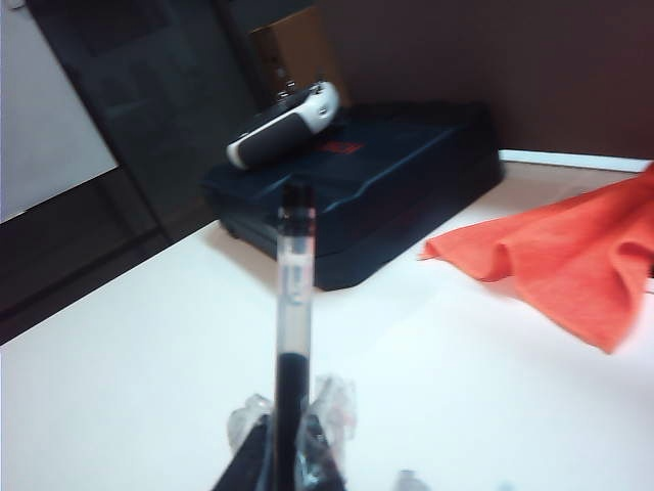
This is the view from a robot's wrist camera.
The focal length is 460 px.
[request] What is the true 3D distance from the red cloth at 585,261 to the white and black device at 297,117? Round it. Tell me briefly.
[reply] ~36 cm
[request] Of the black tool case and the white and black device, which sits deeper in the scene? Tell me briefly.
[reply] The white and black device, by depth.
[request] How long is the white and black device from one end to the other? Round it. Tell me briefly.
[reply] Looks like 17 cm.
